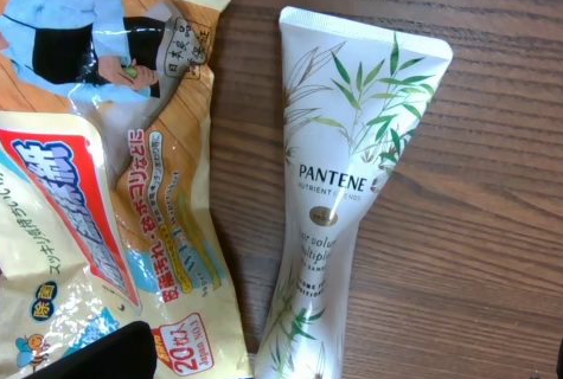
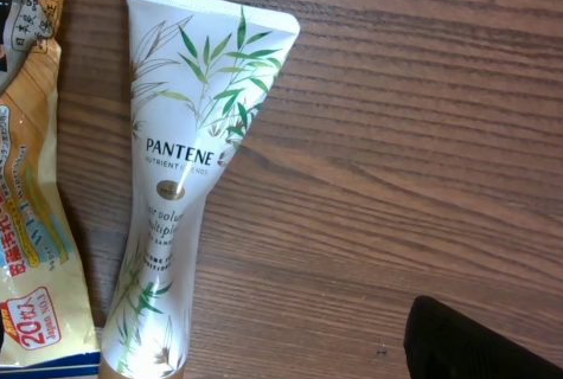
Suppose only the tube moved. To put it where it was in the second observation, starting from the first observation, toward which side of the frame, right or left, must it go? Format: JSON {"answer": "left"}
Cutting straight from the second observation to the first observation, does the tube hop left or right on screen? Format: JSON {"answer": "right"}
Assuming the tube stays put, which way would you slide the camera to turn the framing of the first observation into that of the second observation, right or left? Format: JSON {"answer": "right"}
